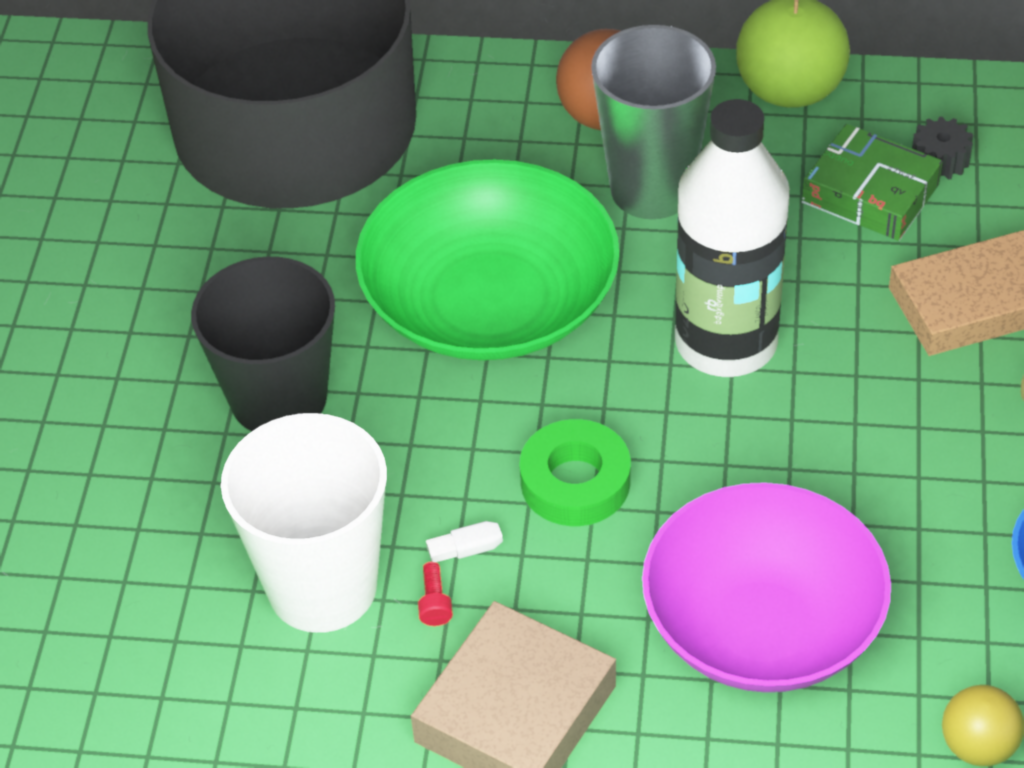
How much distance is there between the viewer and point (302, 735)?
1.281 metres

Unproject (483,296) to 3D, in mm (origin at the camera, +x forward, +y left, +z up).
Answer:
(1478, 18, 55)

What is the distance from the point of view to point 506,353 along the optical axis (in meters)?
1.403

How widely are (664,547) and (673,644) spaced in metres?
0.070

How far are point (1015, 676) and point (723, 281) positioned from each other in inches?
10.98

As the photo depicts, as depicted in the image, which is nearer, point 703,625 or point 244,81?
point 703,625

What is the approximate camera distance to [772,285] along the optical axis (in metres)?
1.386

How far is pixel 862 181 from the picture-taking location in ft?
4.934

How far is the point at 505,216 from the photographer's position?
4.948ft

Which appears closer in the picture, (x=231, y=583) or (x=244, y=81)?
(x=231, y=583)

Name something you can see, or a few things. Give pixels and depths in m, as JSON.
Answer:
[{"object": "cup", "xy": [651, 133], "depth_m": 1.450}]

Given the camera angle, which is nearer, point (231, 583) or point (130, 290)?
point (231, 583)

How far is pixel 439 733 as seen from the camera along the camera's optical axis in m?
1.251

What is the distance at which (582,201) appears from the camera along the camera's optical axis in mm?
1483

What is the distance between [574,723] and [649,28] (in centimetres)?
46.6

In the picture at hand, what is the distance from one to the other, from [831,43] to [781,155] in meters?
0.079

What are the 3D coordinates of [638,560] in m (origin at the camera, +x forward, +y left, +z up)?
(1.348, -0.072, -0.101)

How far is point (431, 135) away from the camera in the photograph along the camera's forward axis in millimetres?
1579
